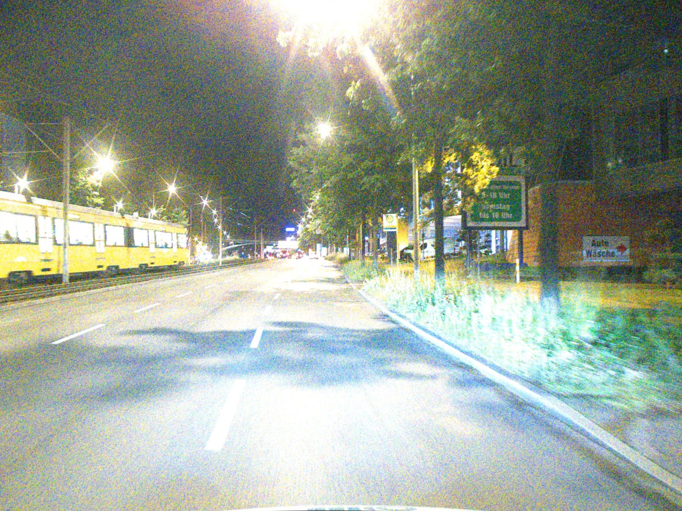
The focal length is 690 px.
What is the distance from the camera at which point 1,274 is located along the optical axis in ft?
86.3

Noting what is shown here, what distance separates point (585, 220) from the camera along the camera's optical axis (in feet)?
139

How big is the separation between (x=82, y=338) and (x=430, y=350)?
19.8 ft

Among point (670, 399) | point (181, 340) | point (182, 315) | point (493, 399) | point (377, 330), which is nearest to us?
point (670, 399)

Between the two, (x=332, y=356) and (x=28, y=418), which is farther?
(x=332, y=356)

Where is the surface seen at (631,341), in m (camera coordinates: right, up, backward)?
(3.82, -1.08, -9.15)

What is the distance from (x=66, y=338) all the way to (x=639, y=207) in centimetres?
3895

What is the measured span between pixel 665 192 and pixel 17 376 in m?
42.7

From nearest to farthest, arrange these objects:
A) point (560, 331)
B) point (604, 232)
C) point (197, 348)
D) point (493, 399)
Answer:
point (493, 399) < point (560, 331) < point (197, 348) < point (604, 232)

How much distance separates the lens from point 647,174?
3817cm

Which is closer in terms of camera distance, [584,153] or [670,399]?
[670,399]

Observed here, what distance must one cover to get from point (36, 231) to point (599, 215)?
104ft

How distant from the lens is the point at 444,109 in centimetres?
1623

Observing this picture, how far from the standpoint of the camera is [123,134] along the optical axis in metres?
34.5

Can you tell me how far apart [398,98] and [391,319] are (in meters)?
5.78

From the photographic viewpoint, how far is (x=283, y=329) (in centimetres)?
1417

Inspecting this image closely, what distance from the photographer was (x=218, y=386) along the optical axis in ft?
26.3

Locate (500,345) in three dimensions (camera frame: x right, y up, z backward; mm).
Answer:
(2310, -1248, -10043)

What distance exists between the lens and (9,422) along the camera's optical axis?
6.17 meters

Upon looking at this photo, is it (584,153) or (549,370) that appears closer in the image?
(549,370)

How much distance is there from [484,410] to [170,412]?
3.12 meters

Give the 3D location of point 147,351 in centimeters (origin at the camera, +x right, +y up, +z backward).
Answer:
(-301, -142, -1065)

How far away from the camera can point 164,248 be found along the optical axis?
52190 millimetres
